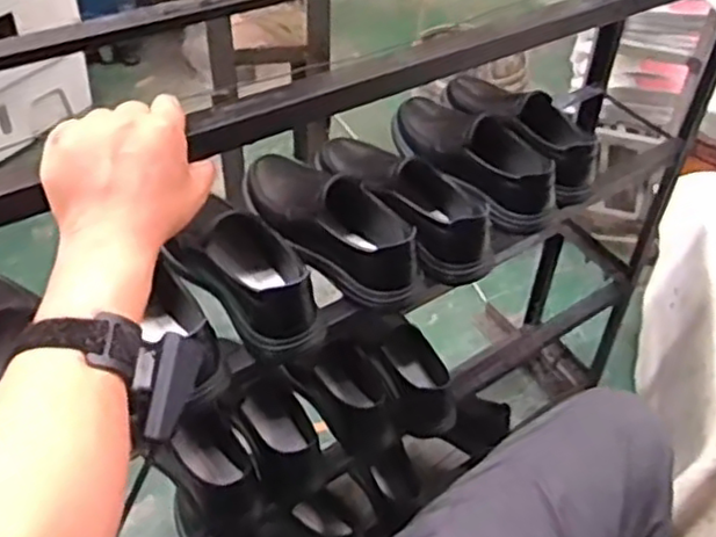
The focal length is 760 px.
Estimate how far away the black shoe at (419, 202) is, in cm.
92.6
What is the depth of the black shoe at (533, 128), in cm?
104.1
